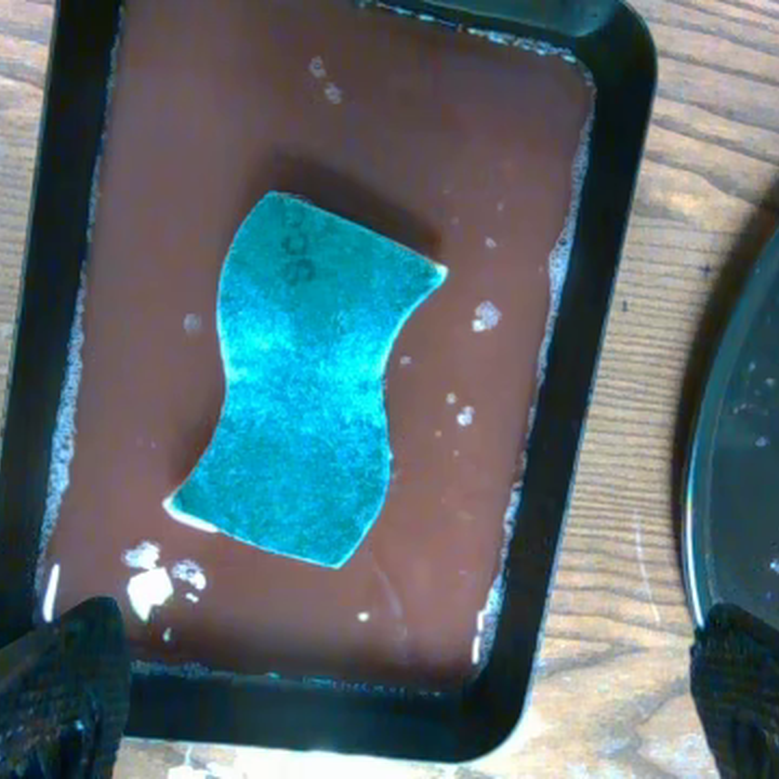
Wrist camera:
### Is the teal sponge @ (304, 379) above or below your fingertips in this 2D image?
above

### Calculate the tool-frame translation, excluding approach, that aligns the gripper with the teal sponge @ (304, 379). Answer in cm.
left: 3.6 cm; down: 3.0 cm

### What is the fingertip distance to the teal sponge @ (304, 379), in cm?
about 15.3 cm

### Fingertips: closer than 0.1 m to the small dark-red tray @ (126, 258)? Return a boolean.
false

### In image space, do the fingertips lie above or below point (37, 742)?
above

